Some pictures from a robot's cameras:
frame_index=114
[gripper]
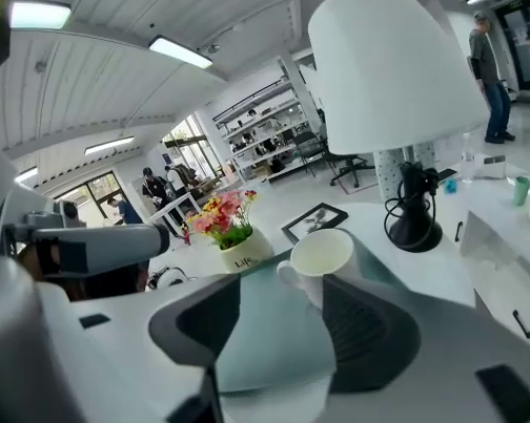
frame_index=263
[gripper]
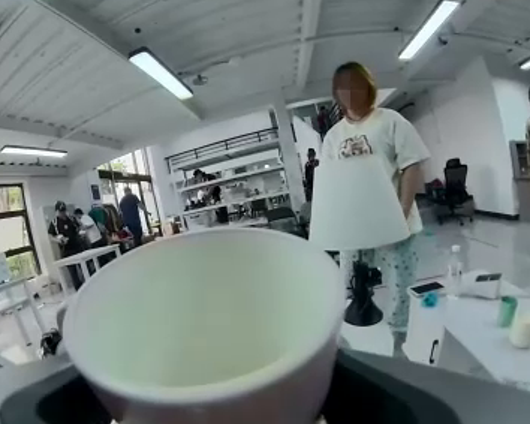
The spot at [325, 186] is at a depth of 0.47 metres.
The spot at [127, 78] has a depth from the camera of 2.37 metres.
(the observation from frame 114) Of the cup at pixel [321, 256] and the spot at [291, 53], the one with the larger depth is the spot at [291, 53].
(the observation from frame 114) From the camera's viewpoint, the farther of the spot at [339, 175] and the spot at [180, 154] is the spot at [180, 154].
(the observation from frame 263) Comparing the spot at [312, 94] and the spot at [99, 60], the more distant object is the spot at [312, 94].
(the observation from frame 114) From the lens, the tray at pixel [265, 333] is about 0.21 metres away.
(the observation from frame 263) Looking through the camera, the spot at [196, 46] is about 2.30 metres away.
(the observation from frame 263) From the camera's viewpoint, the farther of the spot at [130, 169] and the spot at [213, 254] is the spot at [130, 169].
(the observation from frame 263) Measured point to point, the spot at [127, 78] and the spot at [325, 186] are 3.11 metres apart.
